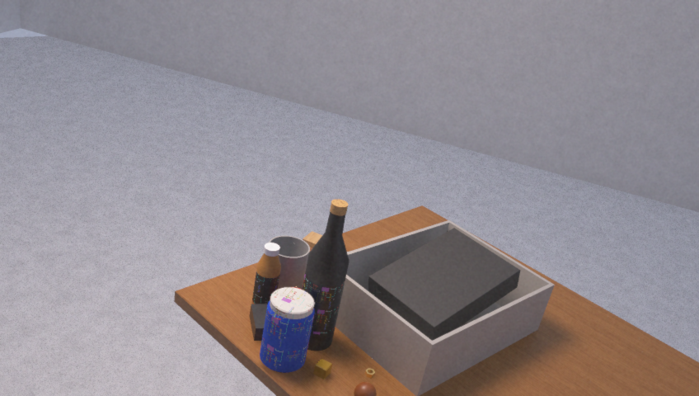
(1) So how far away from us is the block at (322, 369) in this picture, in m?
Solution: 1.23
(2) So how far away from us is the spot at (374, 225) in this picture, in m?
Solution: 1.80
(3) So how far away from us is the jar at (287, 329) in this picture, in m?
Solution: 1.19
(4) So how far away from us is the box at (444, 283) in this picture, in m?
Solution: 1.40
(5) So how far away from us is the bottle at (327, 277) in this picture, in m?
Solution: 1.23
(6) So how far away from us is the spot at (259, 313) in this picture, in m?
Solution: 1.33
